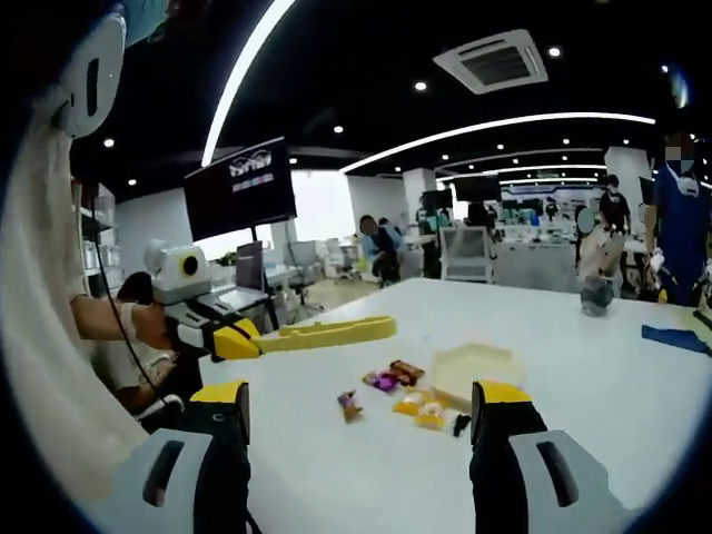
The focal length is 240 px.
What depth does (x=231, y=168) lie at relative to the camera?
84.4 centimetres

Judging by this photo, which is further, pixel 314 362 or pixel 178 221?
pixel 178 221

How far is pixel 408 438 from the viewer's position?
320 millimetres

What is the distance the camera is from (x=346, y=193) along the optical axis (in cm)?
578.3

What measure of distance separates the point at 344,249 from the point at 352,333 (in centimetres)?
474.3

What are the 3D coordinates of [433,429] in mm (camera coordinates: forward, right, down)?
(329, 126, 267)

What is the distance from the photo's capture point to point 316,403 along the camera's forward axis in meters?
0.442

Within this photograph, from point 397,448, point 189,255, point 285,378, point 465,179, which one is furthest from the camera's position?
point 465,179

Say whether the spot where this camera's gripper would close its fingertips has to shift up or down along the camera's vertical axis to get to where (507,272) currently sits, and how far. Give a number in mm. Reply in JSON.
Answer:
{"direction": "up", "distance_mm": 73}

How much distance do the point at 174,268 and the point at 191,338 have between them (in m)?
0.083

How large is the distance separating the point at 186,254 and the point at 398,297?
0.938 m

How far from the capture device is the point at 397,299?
40.97 inches

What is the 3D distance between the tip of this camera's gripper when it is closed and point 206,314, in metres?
0.216

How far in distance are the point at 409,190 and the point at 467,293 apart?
575.2 centimetres

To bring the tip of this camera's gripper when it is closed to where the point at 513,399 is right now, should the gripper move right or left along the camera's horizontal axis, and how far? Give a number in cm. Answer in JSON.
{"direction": "right", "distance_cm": 5.2}

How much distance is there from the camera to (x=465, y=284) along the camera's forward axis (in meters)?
1.103

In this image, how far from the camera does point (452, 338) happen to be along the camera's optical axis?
62.8 centimetres

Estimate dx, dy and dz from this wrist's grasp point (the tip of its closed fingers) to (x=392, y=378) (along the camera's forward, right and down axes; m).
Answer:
(0.357, 0.059, 0.174)

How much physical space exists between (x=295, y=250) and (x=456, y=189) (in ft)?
7.733

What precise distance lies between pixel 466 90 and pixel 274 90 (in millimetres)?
2572

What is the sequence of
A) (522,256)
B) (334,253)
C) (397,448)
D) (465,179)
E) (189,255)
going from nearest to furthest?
(189,255)
(397,448)
(522,256)
(465,179)
(334,253)

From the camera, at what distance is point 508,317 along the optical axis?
2.205ft

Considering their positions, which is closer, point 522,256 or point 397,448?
point 397,448

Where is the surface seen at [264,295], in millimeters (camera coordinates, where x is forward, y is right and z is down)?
(973, -422, 88)

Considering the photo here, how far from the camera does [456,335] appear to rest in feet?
2.096

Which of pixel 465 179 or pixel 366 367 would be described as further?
pixel 465 179

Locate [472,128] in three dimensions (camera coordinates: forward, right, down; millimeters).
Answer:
(3076, 1885, -2478)
